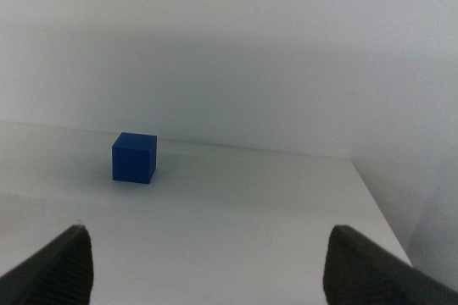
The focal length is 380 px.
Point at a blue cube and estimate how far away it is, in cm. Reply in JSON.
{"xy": [135, 146], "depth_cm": 50.1}
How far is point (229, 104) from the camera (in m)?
0.630
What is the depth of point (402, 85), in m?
0.588
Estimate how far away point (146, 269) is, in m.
0.369
